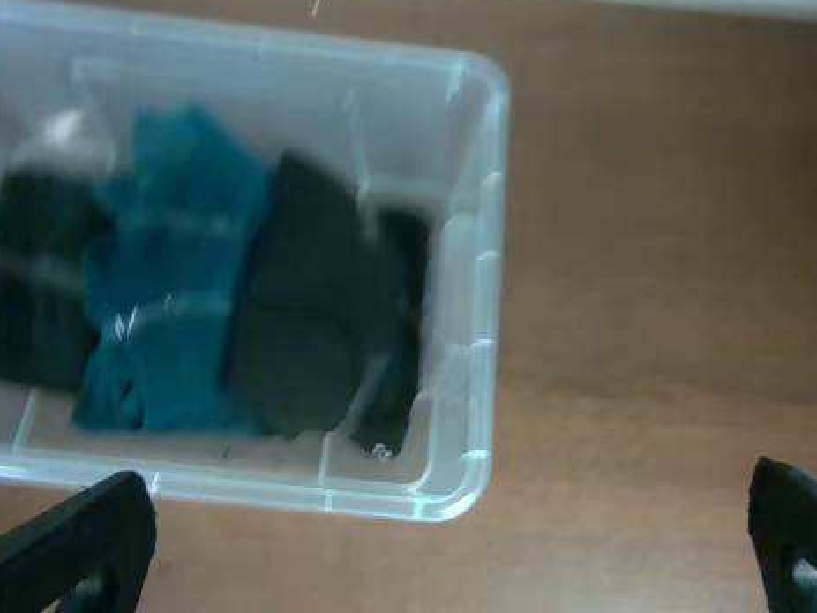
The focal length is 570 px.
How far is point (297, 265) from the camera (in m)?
0.349
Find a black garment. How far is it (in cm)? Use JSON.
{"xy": [16, 332], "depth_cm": 37.0}
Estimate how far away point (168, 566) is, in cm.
36.9
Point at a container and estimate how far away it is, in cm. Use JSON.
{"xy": [13, 80], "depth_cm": 40.6}
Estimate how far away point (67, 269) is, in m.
0.382
